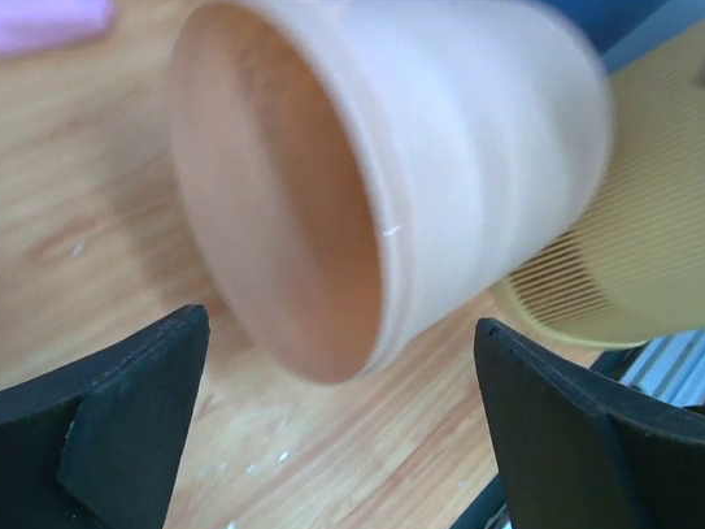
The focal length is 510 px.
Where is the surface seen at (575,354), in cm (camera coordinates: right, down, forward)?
(23.8, 9.6, 54.3)

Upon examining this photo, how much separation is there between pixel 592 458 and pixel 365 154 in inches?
6.04

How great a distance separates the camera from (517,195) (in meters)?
0.28

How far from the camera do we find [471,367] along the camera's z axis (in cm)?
48.4

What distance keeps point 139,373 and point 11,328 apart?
29.9cm

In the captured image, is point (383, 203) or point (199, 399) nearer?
point (383, 203)

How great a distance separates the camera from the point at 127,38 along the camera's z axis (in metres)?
0.42

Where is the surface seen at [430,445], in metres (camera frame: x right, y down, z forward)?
(0.068, 0.157, 0.443)

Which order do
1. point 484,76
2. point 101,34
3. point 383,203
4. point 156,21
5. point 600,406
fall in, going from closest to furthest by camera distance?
point 600,406, point 383,203, point 484,76, point 101,34, point 156,21

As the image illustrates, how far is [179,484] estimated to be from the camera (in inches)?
13.81

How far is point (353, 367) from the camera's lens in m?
0.29

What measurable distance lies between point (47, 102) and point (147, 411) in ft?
1.22

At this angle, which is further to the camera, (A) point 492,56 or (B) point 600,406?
(A) point 492,56

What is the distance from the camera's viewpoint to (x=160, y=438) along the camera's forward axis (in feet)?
0.37

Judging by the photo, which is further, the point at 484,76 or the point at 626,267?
the point at 626,267

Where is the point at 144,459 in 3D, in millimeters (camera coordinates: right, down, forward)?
(-43, 41, 104)

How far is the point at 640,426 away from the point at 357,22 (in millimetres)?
216

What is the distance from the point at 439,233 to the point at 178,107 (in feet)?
0.69

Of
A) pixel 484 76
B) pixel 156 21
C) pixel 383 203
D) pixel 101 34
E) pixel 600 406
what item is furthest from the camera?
pixel 156 21

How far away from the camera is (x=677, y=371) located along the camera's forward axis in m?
0.61

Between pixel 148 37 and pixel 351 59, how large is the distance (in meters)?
0.30

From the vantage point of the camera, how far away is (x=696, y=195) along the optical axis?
0.36 metres

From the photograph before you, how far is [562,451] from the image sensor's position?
90 mm
